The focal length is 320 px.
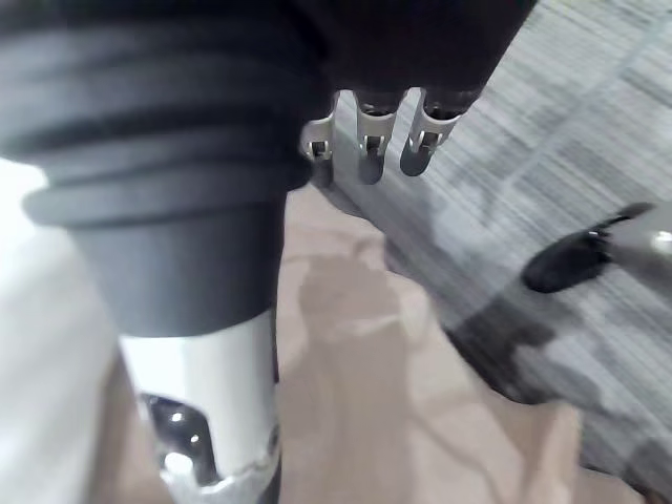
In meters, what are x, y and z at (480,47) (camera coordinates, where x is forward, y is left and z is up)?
(0.064, -0.031, 0.044)

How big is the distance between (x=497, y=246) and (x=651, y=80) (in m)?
0.321

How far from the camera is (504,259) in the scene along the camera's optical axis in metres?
0.567

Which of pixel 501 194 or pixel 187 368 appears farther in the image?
pixel 501 194

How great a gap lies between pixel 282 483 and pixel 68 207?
5.05 inches

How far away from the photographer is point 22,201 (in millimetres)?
51

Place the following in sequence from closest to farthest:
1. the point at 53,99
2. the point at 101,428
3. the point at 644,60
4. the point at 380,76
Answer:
the point at 53,99 < the point at 380,76 < the point at 101,428 < the point at 644,60

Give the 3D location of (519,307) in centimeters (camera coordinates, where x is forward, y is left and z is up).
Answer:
(54.7, -33.1, -7.3)

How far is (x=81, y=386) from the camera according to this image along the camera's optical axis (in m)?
0.123

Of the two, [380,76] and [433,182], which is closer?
[380,76]

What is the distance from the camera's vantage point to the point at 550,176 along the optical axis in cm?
53.4

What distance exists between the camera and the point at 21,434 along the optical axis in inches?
4.25

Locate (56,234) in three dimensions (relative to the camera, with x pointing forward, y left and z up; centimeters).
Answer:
(16.7, 14.2, 1.6)

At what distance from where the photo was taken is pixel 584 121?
511 millimetres

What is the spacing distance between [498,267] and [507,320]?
9.5cm

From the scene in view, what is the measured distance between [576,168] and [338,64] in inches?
24.36

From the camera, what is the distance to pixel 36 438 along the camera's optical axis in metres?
0.109

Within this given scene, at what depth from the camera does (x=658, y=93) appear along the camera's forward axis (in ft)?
1.487

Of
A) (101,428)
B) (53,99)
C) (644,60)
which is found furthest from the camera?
(644,60)

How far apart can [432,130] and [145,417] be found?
14.5 cm

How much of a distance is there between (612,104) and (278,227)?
2.197 feet

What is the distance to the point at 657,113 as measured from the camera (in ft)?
1.485

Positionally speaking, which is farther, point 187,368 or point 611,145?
point 611,145
